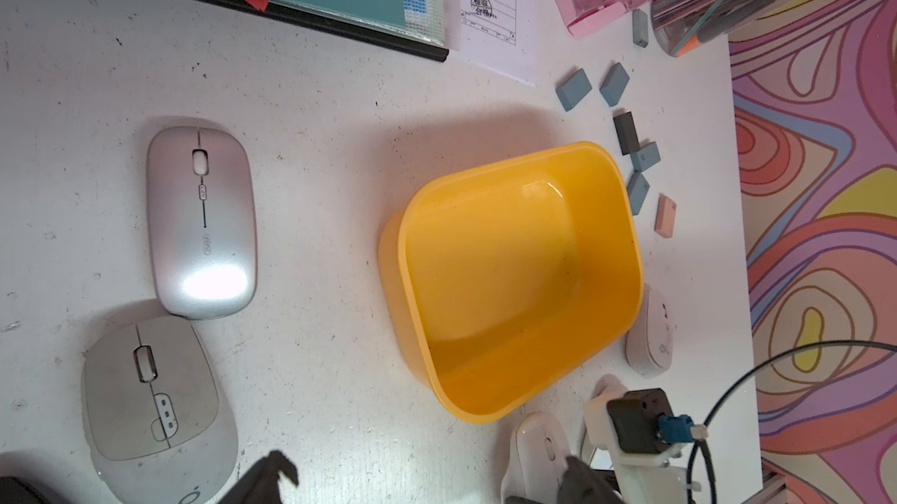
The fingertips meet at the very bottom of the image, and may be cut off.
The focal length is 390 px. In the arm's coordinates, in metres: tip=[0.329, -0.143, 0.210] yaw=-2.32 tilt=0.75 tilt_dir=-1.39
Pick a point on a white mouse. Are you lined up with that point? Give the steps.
White mouse: pixel (157, 412)
Where the gripper would land if it went straight down: (278, 370)
Error right in the image ~ -0.066 m
Error up in the image ~ -0.011 m
Image right, in the arm's axes = (cos(yaw), sin(yaw)) = (cos(-2.32), sin(-2.32)) = (-0.681, -0.732)
Image up, in the arm's axes = (-sin(yaw), cos(yaw)) = (0.732, -0.681)
Move = error right * image right + error up * image up = -0.066 * (-0.681, -0.732) + (-0.011) * (0.732, -0.681) = (0.037, 0.056) m
Target = tip + move = (0.329, -0.143) + (0.037, 0.056) = (0.366, -0.087) m
Distance to move = sqrt(0.037**2 + 0.056**2) = 0.067 m
Lined up (within 0.02 m)? 0.067 >= 0.02, so no
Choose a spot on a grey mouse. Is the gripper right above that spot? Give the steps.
Grey mouse: pixel (199, 173)
Where the gripper would land if it went straight down: (278, 370)
Error right in the image ~ -0.053 m
Error up in the image ~ 0.114 m
Image right, in the arm's axes = (cos(yaw), sin(yaw)) = (cos(-2.32), sin(-2.32)) = (-0.681, -0.732)
Image up, in the arm's axes = (-sin(yaw), cos(yaw)) = (0.732, -0.681)
Move = error right * image right + error up * image up = -0.053 * (-0.681, -0.732) + 0.114 * (0.732, -0.681) = (0.120, -0.039) m
Target = tip + move = (0.329, -0.143) + (0.120, -0.039) = (0.449, -0.182) m
Distance to move = sqrt(0.120**2 + (-0.039)**2) = 0.126 m
Lined up (within 0.02 m)? 0.126 >= 0.02, so no
